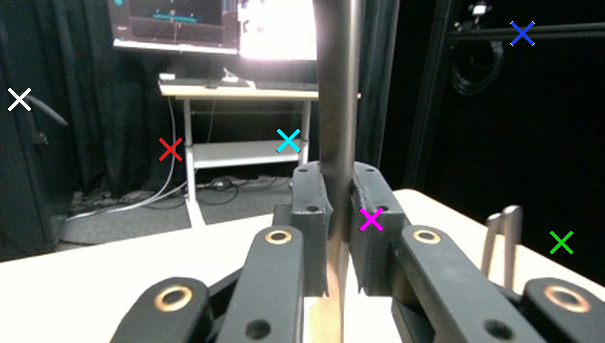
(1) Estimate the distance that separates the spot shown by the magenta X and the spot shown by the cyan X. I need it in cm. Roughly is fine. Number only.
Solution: 198
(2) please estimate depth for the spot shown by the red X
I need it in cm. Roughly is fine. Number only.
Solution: 190
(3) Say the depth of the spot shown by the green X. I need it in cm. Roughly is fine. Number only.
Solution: 110
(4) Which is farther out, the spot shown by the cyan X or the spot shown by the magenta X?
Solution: spot shown by the cyan X
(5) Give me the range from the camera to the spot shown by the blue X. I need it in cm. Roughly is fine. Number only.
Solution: 112
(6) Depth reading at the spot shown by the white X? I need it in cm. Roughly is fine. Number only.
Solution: 108
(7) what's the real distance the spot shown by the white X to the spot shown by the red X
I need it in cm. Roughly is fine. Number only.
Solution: 85
